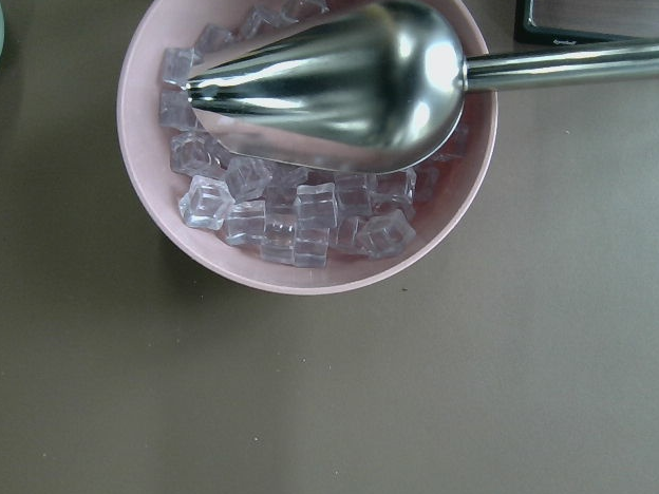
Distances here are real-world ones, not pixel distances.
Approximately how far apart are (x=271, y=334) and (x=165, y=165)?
0.136m

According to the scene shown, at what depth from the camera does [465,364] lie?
0.342m

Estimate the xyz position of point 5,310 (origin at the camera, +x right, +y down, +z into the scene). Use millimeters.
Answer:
(-230, 45, 348)

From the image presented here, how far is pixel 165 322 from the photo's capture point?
346 millimetres

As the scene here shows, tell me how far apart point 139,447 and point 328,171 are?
23.1 centimetres

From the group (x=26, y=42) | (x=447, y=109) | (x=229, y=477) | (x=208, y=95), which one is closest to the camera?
(x=447, y=109)

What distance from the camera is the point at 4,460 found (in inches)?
13.37

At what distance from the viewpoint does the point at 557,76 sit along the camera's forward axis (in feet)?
0.773

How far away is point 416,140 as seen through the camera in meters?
0.250

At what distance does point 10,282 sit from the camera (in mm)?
349

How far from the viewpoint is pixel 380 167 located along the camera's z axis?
262 mm

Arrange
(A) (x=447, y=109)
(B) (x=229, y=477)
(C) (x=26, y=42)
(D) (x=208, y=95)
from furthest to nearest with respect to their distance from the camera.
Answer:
(C) (x=26, y=42), (B) (x=229, y=477), (D) (x=208, y=95), (A) (x=447, y=109)

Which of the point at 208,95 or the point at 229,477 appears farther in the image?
the point at 229,477

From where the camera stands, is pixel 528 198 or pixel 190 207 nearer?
pixel 190 207

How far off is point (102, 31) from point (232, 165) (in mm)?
174

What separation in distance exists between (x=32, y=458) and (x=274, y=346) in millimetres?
184

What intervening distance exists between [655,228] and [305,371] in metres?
0.270

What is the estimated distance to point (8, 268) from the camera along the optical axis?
1.148 feet

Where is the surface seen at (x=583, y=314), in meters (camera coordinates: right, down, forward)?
(0.180, 0.047, 0.344)

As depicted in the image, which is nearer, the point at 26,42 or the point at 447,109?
the point at 447,109

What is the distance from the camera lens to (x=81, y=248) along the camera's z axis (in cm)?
35.1

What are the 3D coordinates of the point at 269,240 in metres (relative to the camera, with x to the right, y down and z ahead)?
(-0.037, -0.004, 0.300)

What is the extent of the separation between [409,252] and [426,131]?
0.211 feet
